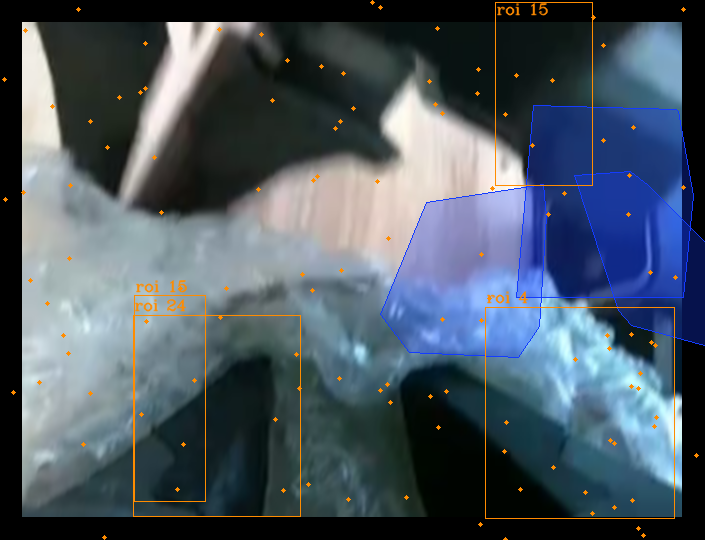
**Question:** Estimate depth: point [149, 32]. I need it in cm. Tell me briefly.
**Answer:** The camera is separated from point [149, 32] by 10.9 cm.

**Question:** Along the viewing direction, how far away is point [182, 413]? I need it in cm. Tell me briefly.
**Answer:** The depth at point [182, 413] is 8.0 cm.

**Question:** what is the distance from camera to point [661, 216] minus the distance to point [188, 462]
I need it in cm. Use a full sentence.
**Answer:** Along the optical axis, point [661, 216] is offset behind point [188, 462] by 13.6 cm.

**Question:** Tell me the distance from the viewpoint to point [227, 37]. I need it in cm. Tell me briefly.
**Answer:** The depth of point [227, 37] is 11.7 cm.

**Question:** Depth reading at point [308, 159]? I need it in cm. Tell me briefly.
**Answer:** Point [308, 159] lies at roughly 12.7 cm from the camera.

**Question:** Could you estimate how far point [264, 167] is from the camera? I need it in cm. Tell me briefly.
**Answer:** Point [264, 167] lies at roughly 12.9 cm from the camera.

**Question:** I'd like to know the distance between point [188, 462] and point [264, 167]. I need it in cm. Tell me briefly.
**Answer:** The 3D distance between point [188, 462] and point [264, 167] comes to 7.5 cm.

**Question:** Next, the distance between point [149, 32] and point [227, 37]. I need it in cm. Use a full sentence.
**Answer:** A straight line from point [149, 32] to point [227, 37] would be 1.5 cm long.

